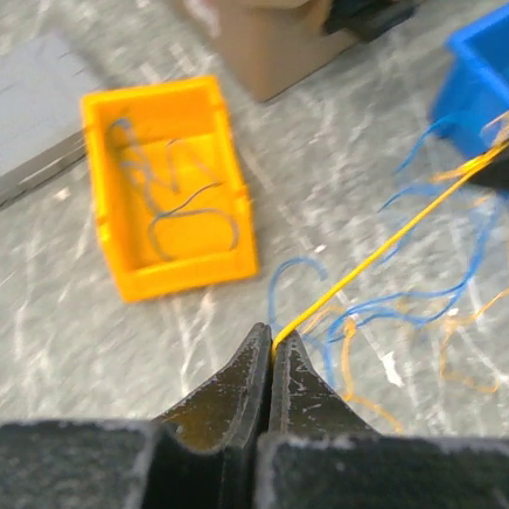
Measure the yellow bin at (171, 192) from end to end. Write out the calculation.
Physical size ~ 18.4 cm
Endpoints: (153, 85), (184, 289)
Size in the image = sqrt((184 - 153)**2 + (289 - 85)**2) = 206 px
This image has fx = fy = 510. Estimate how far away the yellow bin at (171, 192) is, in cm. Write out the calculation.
Distance = focal length * physical size / size in the image = 510 * 18.4 / 206 = 45.6 cm
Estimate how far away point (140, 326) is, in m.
0.460
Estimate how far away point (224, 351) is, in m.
0.459
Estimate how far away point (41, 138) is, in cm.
46.0
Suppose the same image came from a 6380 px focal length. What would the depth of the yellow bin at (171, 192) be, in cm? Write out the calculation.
Distance = focal length * physical size / size in the image = 6380 * 18.4 / 206 = 569.9 cm
